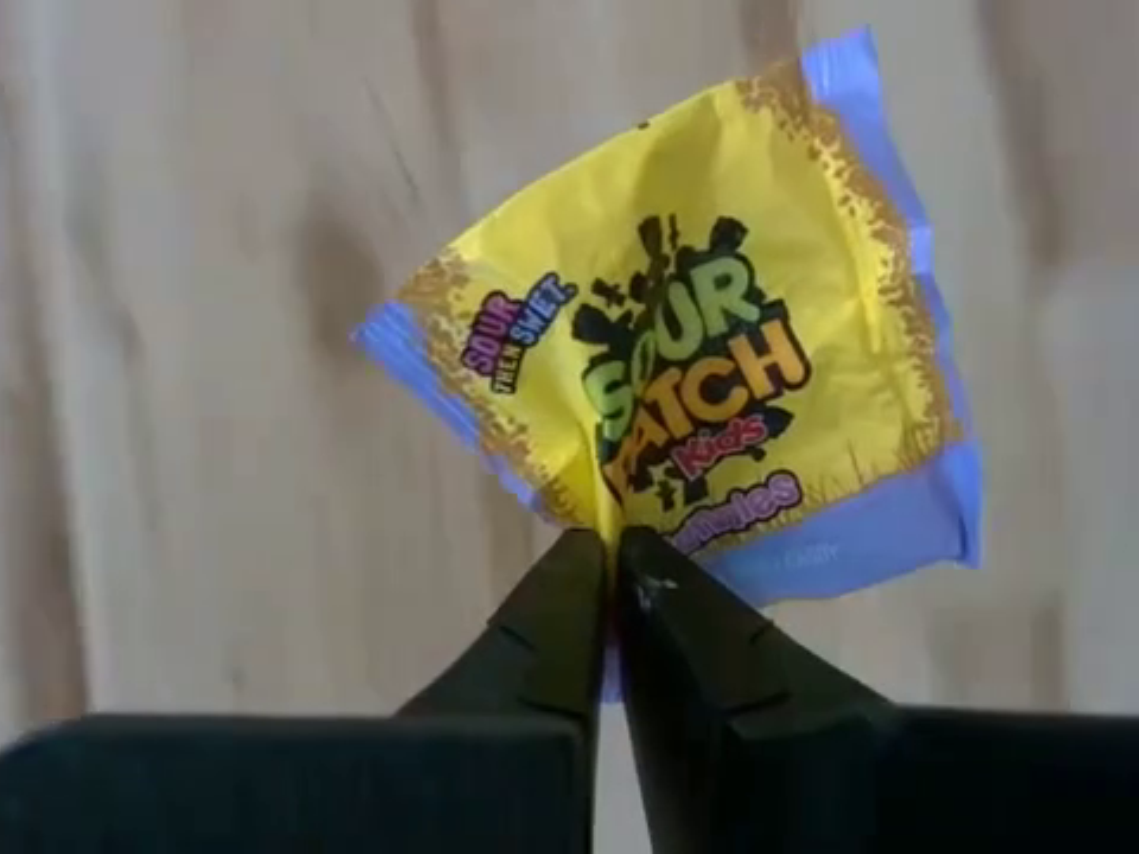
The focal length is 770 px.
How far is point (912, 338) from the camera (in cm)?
10.4
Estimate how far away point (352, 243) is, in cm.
16.3
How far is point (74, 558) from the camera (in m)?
0.16
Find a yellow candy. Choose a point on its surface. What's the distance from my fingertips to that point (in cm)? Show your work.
Where the fingertips would meet: pixel (612, 568), depth ≈ 11.0 cm
Yellow candy: pixel (691, 357), depth ≈ 10.5 cm
Forward = object depth - fingertip depth = 10.5 - 11.0 = -0.5 cm
Right of the fingertips ≈ 1.0 cm
Down from the fingertips ≈ -2.9 cm
Straight-line distance = √(forward² + right² + down²) = √((-0.5)² + 1.0² + (-2.9)²) = 3.1 cm
